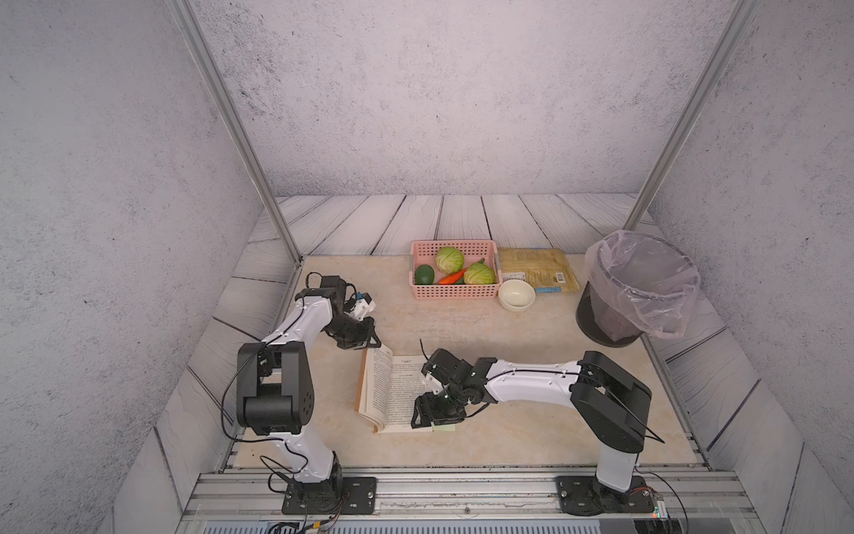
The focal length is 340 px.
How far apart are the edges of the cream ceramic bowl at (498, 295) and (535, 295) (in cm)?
11.6
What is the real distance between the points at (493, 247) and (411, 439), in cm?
65.8
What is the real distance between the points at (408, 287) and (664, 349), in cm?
79.4
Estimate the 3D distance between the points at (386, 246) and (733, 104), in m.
1.02
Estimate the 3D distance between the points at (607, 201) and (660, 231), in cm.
17.9
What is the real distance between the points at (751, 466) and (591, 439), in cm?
32.2
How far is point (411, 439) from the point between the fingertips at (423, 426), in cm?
5.3
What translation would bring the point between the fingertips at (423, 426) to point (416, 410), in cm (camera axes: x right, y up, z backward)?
-1.4, 5.2, 3.8
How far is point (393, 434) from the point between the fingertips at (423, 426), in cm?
8.6
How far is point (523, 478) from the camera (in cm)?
77.6
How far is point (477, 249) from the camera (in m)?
1.20
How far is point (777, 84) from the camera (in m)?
0.67
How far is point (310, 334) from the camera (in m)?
0.58
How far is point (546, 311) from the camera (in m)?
1.08
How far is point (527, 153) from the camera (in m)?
0.97
